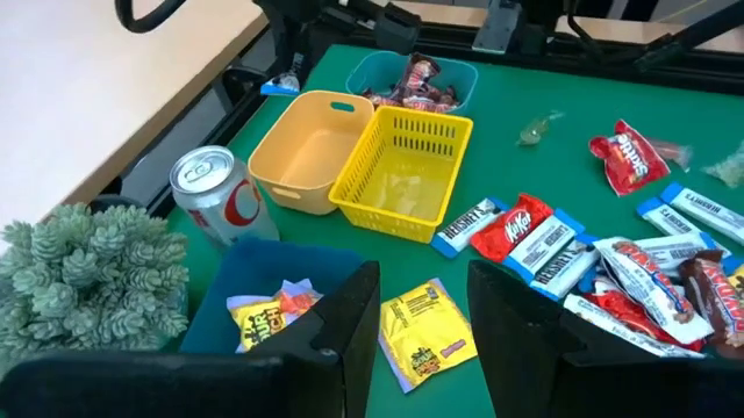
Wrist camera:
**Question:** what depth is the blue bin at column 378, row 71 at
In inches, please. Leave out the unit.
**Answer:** 20.7

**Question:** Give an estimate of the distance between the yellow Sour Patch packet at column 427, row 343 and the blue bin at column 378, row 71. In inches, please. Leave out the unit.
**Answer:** 14.7

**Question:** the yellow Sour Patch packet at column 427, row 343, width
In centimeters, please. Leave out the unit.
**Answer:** 7.7

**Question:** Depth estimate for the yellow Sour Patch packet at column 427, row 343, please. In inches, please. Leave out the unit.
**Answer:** 12.7

